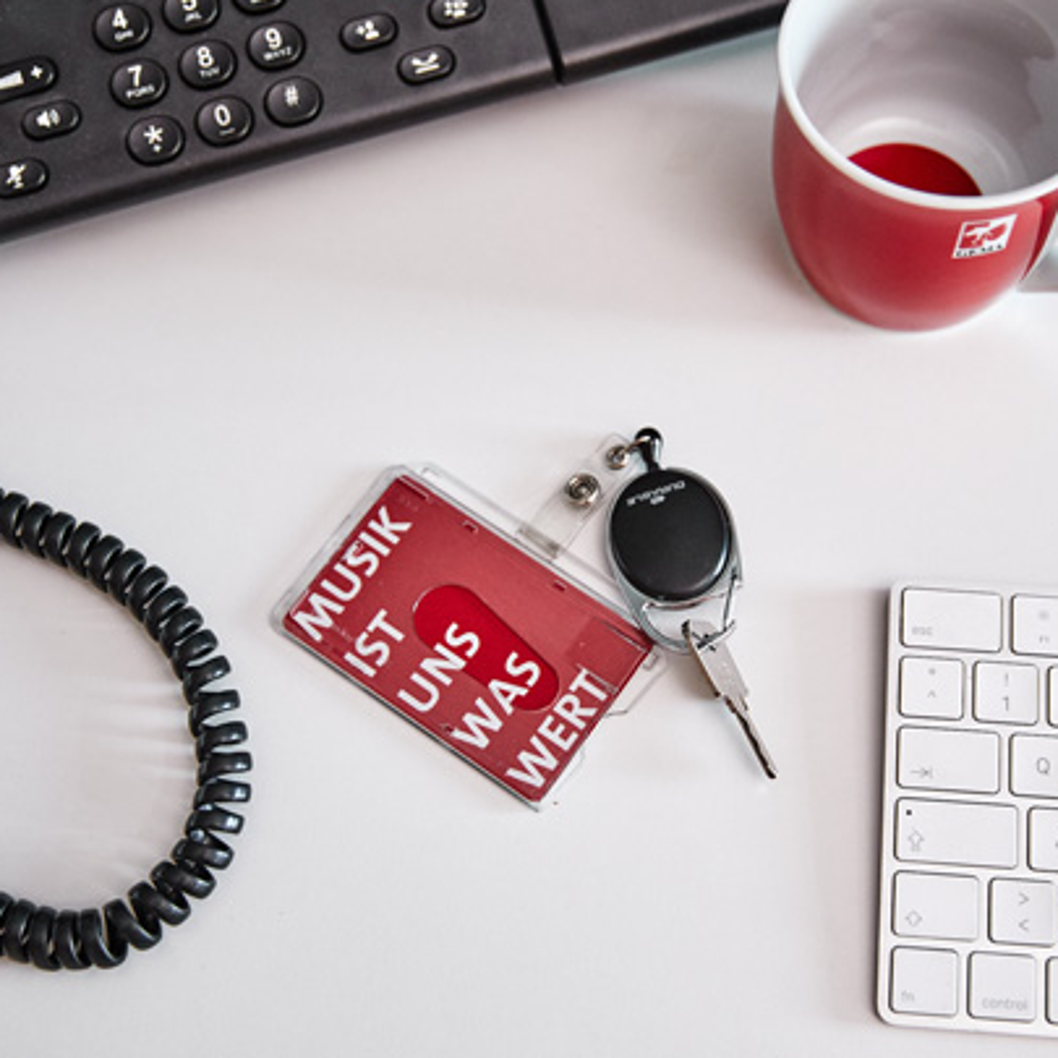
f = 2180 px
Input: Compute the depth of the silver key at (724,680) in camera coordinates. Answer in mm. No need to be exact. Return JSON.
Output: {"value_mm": 553}
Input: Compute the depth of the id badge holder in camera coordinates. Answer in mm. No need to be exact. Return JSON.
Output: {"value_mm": 567}
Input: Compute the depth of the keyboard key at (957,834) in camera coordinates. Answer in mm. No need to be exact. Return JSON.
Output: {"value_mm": 540}
